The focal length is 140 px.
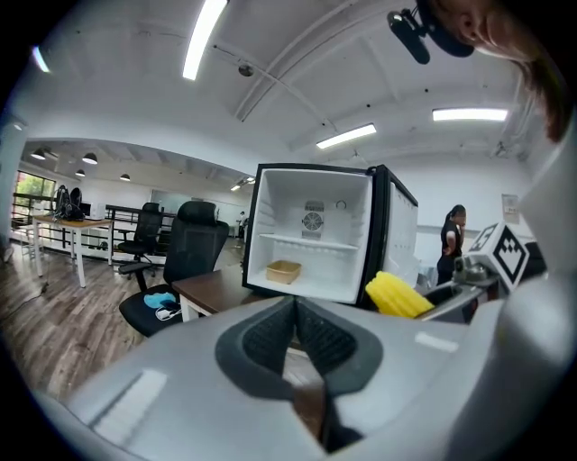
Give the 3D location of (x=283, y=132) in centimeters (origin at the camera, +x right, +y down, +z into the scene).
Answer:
(-19.0, -252.6, 310.4)

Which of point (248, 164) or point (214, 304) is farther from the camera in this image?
point (248, 164)

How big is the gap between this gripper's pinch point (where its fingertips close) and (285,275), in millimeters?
387

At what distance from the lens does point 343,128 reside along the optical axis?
8.263 ft

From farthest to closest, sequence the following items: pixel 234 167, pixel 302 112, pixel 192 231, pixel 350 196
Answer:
pixel 234 167, pixel 302 112, pixel 192 231, pixel 350 196

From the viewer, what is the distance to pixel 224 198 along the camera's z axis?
4.54m

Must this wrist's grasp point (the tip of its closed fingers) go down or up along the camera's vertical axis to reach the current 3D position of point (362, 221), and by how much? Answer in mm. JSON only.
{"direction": "up", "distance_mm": 78}

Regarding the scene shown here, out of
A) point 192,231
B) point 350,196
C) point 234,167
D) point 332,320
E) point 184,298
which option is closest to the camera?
point 332,320

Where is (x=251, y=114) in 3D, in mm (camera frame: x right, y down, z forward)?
(-898, -2658, 2527)

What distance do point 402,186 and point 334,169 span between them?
267 millimetres

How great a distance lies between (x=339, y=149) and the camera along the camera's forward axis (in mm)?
3232

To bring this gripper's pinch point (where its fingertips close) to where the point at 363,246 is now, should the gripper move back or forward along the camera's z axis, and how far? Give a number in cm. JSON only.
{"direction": "forward", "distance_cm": 28.1}

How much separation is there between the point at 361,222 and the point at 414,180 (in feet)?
11.88

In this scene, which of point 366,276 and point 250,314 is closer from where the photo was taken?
point 250,314

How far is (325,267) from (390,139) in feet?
11.63

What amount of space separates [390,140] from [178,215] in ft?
13.32

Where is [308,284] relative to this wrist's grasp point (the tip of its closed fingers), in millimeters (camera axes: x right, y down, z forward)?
(63, 163, 400)

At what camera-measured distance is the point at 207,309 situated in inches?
13.68

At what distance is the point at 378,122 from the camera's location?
80.24 inches

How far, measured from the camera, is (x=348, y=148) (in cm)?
309.4

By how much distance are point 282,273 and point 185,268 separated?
32.60 inches

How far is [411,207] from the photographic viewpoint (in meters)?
0.49

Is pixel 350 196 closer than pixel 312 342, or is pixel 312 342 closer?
pixel 312 342

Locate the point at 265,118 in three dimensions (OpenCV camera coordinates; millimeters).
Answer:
(-595, -2615, 2641)

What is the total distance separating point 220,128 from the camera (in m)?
2.44

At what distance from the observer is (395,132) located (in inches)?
83.52

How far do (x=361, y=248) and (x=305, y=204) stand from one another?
0.35 metres
